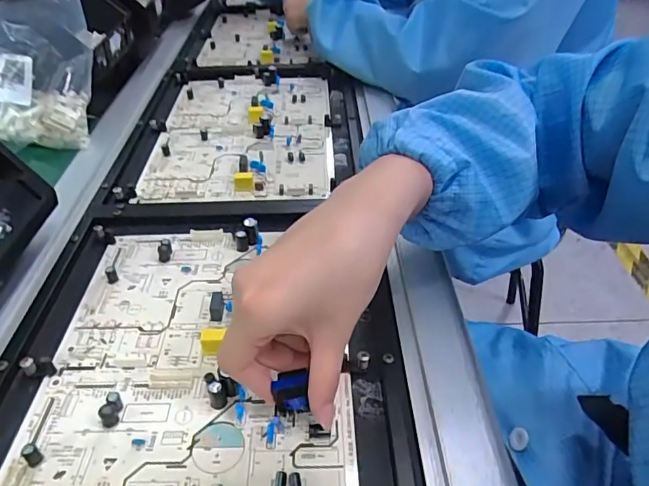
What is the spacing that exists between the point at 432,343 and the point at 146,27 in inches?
25.13

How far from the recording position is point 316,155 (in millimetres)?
532

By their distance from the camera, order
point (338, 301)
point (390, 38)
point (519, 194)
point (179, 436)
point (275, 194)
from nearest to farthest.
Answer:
point (338, 301), point (179, 436), point (519, 194), point (275, 194), point (390, 38)

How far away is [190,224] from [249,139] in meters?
0.165

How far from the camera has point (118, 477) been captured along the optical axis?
0.900 ft

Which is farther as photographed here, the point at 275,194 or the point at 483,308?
the point at 483,308

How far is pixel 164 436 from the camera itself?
29.3 centimetres

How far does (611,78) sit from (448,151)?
11.8 centimetres

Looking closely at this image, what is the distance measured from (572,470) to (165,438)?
34.3 cm

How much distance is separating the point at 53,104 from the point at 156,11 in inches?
12.52

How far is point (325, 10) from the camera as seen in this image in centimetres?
67.6

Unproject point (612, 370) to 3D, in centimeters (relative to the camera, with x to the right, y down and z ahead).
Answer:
(28.1, 12.4, 49.7)

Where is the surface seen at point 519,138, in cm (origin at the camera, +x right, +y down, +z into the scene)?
(12.5, -6.8, 32.2)

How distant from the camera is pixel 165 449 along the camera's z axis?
0.942 ft

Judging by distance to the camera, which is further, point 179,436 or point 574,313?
point 574,313

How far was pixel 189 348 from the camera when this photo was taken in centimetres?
34.0

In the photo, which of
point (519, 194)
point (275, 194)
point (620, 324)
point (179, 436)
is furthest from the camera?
point (620, 324)

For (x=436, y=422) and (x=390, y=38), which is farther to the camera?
(x=390, y=38)

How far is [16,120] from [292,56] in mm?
399

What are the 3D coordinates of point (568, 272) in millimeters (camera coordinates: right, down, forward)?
(609, 72, 1263)

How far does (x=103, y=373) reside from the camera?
32.5cm

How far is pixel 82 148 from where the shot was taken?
521 mm

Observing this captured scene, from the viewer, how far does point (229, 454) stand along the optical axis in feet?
0.933
